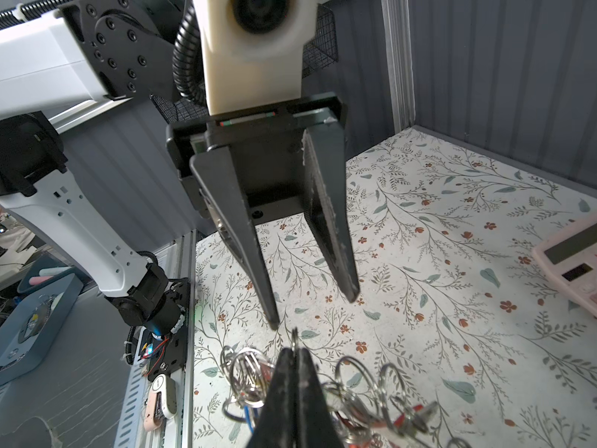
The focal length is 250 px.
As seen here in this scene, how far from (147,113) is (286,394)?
2.285 feet

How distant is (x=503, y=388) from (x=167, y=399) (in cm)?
45.1

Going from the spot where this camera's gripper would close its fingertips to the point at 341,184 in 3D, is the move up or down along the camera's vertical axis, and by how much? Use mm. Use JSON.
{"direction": "up", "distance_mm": 66}

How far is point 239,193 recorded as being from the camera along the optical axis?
4.58 inches

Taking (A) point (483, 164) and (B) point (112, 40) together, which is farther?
(A) point (483, 164)

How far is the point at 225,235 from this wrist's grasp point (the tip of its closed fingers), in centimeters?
8.5

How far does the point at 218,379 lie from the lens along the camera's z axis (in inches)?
16.13

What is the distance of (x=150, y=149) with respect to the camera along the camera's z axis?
631mm

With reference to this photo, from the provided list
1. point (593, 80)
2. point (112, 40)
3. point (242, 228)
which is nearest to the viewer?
point (242, 228)

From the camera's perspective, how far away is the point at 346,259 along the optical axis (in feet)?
0.370

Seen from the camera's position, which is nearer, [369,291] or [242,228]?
[242,228]

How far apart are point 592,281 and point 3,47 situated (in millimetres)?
629

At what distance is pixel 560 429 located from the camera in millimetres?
252

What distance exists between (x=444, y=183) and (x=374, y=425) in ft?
1.460

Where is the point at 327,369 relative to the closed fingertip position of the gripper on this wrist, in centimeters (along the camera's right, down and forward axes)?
(4.3, 14.6, 26.8)

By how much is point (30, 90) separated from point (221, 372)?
40.7 cm

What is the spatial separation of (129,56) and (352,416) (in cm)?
39.1

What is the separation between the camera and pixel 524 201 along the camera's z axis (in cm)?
43.9

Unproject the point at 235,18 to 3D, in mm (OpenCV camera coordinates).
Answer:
(-21, -65, 82)

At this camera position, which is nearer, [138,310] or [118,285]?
[118,285]

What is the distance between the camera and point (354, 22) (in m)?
0.628

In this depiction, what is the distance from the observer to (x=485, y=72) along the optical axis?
51.4 centimetres

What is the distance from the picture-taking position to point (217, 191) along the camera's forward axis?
0.380 ft

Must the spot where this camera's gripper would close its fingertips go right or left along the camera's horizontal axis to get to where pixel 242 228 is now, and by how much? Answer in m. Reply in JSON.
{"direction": "left", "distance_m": 0.023}

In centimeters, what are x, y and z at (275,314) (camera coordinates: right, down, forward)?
(-1.0, 3.5, 10.4)

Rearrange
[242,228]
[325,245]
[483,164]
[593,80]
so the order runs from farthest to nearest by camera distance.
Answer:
[483,164], [593,80], [325,245], [242,228]

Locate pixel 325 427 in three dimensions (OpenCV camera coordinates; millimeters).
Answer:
(7, 46, 62)
